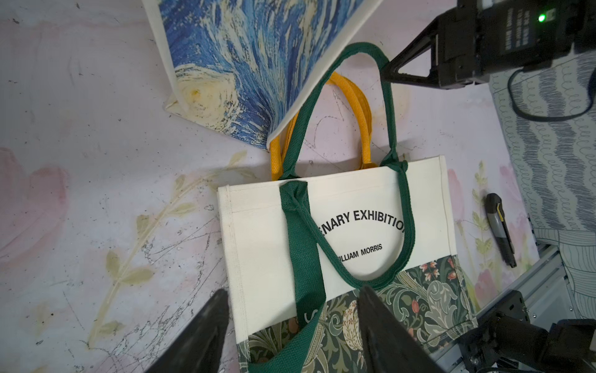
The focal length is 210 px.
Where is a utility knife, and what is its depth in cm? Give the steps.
Pixel: (499, 232)
Opposite edges: (490, 193), (508, 265)
Size in the image = sqrt((508 - 490)^2 + (265 - 193)^2) = 74 px
True size ≈ 14.9 cm
Distance = focal length * true size / size in the image = 210 * 14.9 / 74 = 42.3 cm
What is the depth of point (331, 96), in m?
0.340
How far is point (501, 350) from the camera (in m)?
0.370
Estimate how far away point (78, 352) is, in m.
0.203
